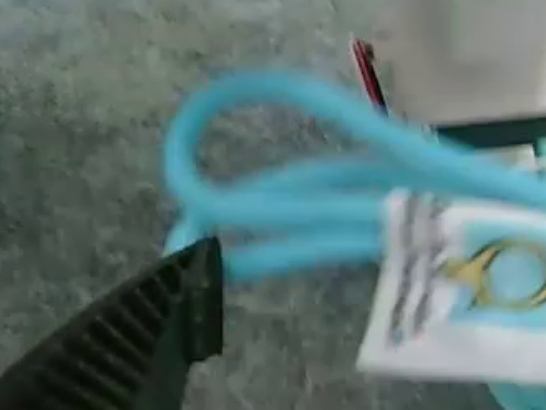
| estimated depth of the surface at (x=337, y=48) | 35 centimeters |
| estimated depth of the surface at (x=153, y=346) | 11 centimeters |
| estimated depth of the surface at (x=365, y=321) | 33 centimeters |
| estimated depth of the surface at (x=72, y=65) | 30 centimeters |
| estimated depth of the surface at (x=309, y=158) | 33 centimeters |
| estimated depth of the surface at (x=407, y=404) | 33 centimeters |
